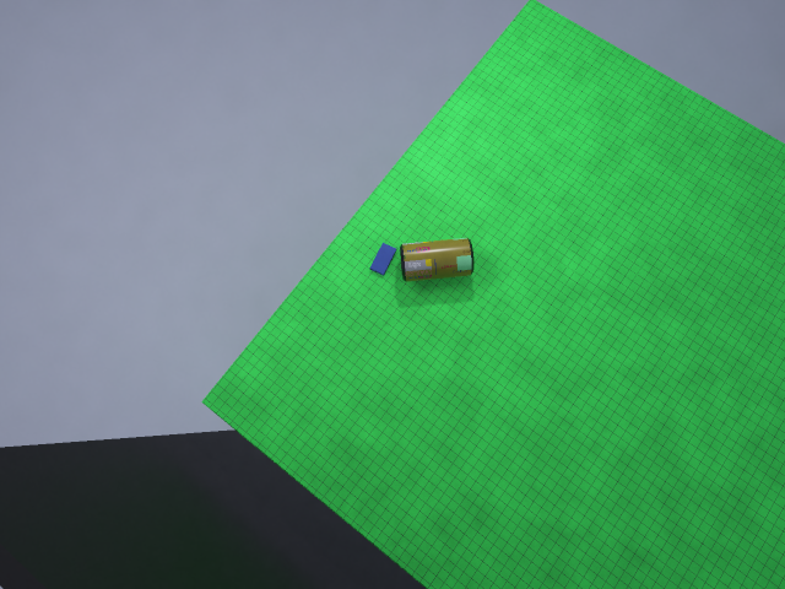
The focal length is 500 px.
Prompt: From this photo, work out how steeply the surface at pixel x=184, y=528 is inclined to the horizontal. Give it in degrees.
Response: 90

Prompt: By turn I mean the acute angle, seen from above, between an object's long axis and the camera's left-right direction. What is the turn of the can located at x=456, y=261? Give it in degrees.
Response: 5

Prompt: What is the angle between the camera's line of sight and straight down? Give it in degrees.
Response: 14

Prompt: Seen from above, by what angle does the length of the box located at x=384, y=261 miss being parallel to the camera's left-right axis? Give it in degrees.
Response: 64

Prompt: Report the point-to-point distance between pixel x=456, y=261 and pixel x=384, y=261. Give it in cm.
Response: 14

